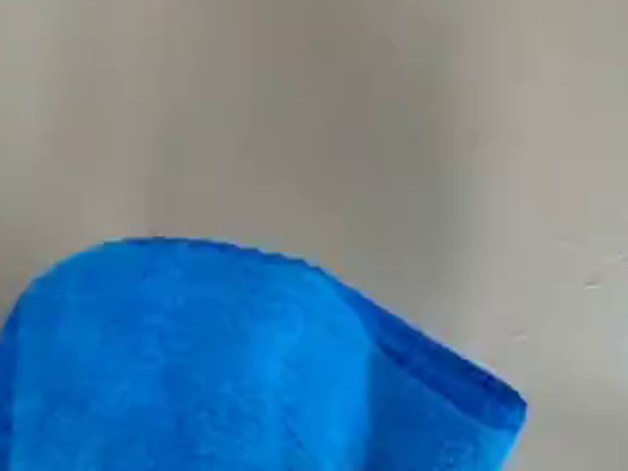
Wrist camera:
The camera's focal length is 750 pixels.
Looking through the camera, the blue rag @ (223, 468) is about 10.1 cm away.
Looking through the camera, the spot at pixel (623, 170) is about 36.2 cm away.
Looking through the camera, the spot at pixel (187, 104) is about 24.6 cm away.
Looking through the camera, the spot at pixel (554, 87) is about 33.8 cm away.
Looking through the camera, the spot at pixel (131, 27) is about 23.7 cm away.
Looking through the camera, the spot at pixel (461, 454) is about 13.7 cm away.
